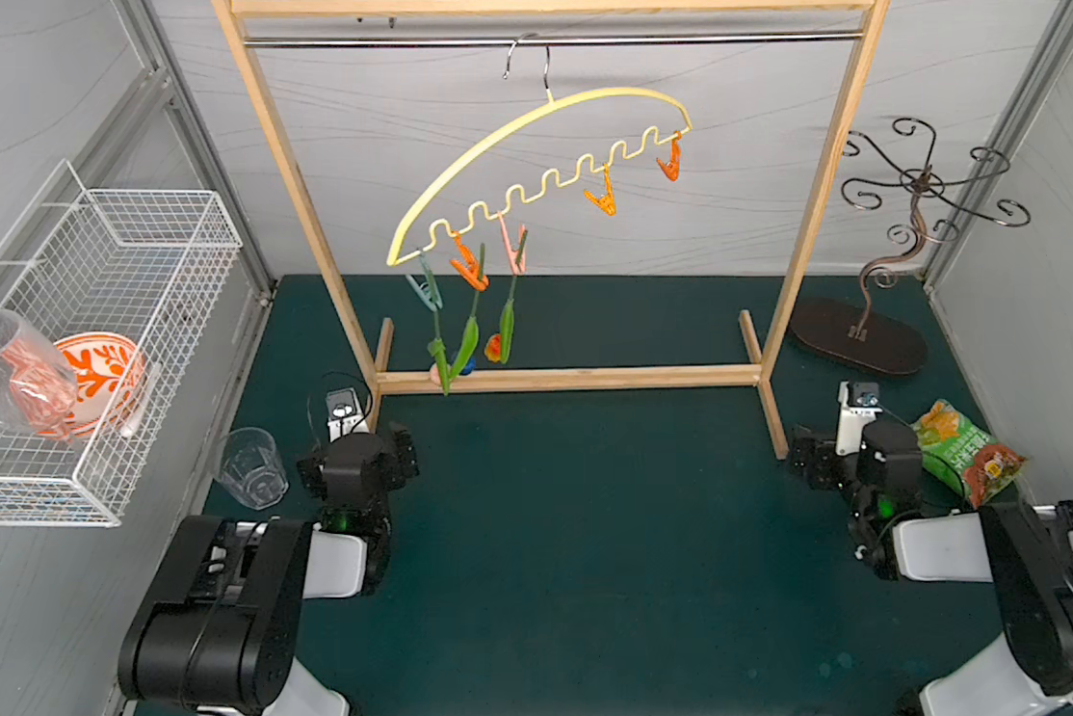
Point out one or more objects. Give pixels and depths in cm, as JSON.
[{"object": "clear drinking glass", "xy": [251, 469], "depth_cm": 97.1}]
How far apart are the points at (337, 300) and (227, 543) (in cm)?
43.1
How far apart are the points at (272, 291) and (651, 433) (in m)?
0.73
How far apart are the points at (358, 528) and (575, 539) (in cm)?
29.6
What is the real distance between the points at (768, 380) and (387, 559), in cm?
61.6
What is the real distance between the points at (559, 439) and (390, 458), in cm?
26.1
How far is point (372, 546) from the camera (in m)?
0.73
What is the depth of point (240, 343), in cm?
121.0
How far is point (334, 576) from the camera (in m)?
0.64
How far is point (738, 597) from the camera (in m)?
0.87
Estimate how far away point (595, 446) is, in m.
1.02
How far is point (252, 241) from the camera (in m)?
1.19
